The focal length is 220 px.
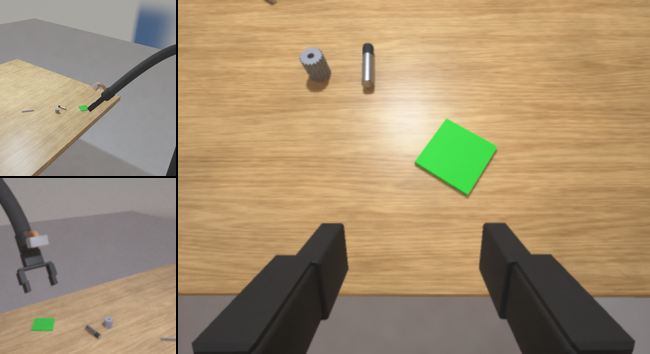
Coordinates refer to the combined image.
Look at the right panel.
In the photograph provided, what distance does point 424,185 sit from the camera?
0.165 meters

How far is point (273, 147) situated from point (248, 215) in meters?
0.056

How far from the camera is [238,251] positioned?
0.498 ft

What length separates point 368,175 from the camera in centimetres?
16.9

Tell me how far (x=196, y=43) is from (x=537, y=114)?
0.335 metres

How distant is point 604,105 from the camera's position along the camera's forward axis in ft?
0.609

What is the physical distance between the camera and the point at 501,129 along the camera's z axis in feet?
0.590

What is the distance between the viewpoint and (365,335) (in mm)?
875

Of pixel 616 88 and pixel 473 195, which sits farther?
pixel 616 88

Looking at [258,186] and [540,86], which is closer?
[258,186]

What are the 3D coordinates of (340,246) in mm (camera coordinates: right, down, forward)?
(-31, 29, 91)

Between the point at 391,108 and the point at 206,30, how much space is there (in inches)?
8.58

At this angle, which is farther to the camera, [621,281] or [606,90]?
[606,90]

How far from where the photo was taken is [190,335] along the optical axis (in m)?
0.886

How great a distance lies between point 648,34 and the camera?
0.694 feet

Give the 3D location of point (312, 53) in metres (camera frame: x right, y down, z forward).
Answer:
(-0.086, -0.105, 0.186)

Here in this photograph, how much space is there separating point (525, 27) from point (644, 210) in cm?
19.2
